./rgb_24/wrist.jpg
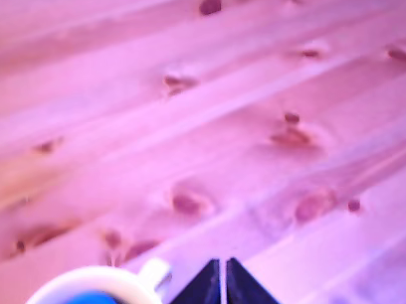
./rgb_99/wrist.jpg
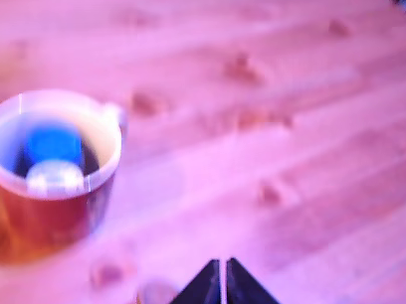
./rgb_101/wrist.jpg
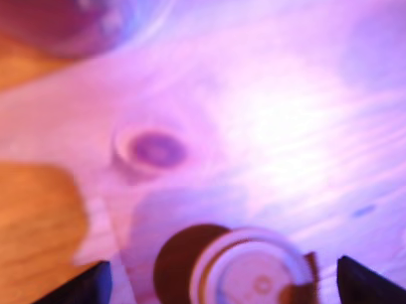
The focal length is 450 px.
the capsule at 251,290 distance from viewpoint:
11 cm.
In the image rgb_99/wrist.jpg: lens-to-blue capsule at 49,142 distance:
31 cm.
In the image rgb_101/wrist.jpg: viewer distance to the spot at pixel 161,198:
14 cm.
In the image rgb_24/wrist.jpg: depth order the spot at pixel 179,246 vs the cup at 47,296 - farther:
The spot at pixel 179,246.
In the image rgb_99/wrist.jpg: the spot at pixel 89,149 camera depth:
33 cm.
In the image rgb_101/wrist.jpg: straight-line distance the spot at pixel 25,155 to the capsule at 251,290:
8 cm.
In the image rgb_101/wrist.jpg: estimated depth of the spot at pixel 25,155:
13 cm.
